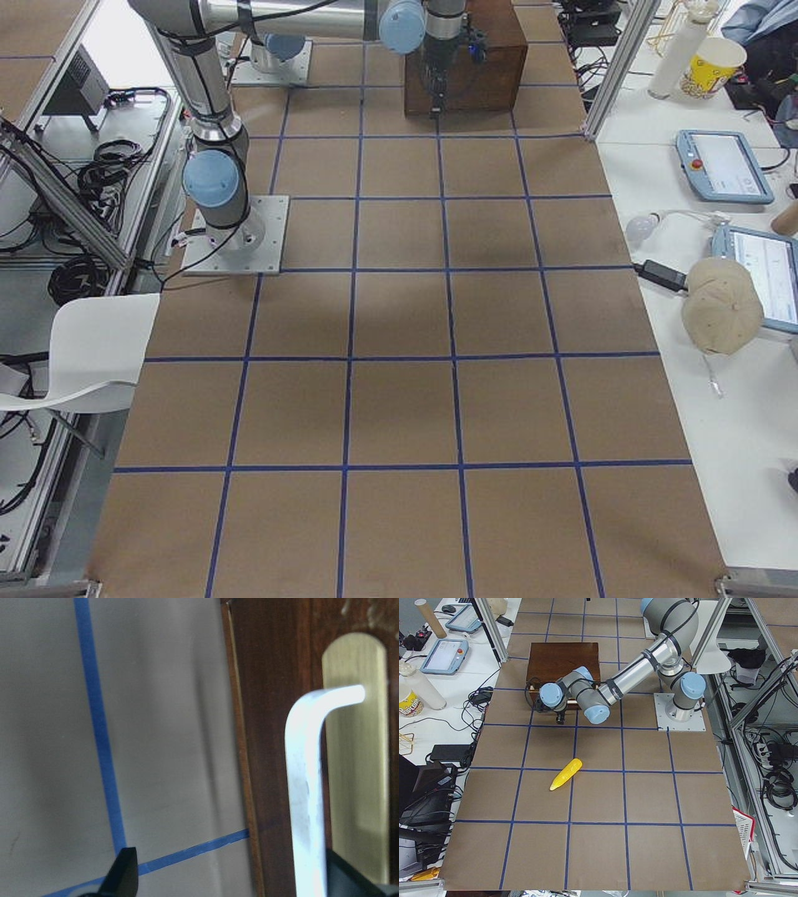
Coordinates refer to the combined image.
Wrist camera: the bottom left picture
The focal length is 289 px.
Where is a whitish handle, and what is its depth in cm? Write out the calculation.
Location: (305, 784)
Endpoints: (294, 873), (329, 689)
Span in pixels = √((329 − 294)² + (873 − 689)²) = 187 px
Actual span ≈ 8.8 cm
Distance from the camera = focal length × actual span ÷ span in pixels = 289 × 8.8 ÷ 187 = 13.6 cm
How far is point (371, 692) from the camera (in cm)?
12.9
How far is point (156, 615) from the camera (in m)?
0.234
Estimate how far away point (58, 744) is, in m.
0.212
